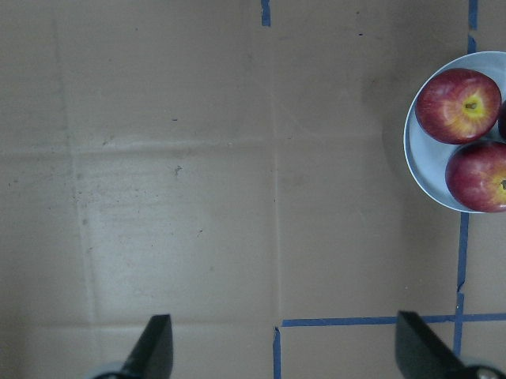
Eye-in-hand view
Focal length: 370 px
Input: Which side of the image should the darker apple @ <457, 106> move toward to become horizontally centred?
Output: Left
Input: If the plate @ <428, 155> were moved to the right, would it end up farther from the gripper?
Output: Yes
